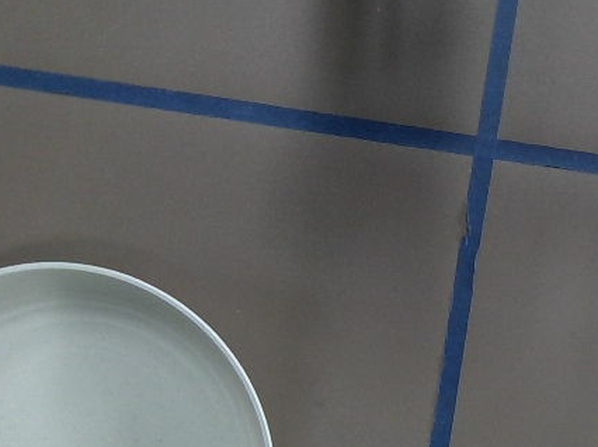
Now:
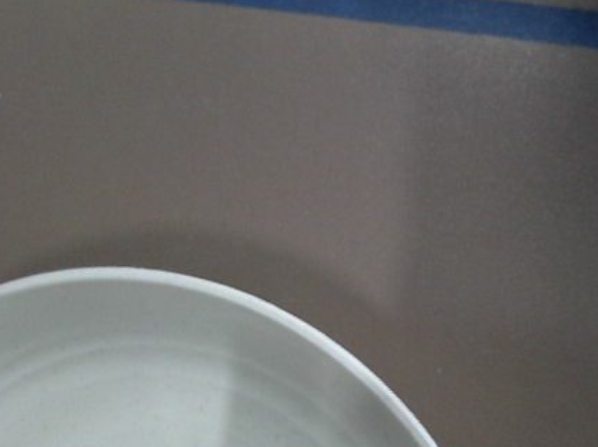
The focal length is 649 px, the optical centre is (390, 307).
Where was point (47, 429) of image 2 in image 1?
[8, 356]
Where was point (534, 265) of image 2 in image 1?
[284, 251]
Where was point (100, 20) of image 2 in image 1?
[19, 109]
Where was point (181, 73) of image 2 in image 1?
[74, 143]
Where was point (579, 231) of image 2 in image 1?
[307, 232]
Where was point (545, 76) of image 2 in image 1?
[286, 147]
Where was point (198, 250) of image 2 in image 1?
[92, 248]
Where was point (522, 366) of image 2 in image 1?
[281, 305]
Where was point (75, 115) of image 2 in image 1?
[8, 168]
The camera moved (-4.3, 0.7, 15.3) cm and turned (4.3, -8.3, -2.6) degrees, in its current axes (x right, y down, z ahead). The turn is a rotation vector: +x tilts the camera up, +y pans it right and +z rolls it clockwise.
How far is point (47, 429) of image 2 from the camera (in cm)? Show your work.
Match in image 1: (8, 356)
Lens distortion: small
With the camera's turn undone = (8, 356) rotated by (-4.3, 8.3, 2.6) degrees = (120, 386)
Parallax in x = 120 - 47 = 73 px
Pixels from centre = 120 - 390 = -270 px
Depth = (focal length * move right - pixels from centre * move ahead) / parallax = (649 * (-4.3) - (-270) * 15.3) / 73 = (-2790.7 - (-4131)) / 73 = 1340.3 / 73 = 18.4 cm
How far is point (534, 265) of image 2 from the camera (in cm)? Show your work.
Match in image 1: (284, 251)
Lens distortion: small
With the camera's turn undone = (284, 251) rotated by (-4.3, 8.3, 2.6) degrees = (381, 298)
Parallax in x = 381 - 534 = -153 px
Pixels from centre = 381 - 390 = -9 px
Depth = (focal length * move right - pixels from centre * move ahead) / parallax = (649 * (-4.3) - (-9) * 15.3) / (-153) = (-2790.7 - (-137.7)) / (-153) = -2653 / (-153) = 17.3 cm
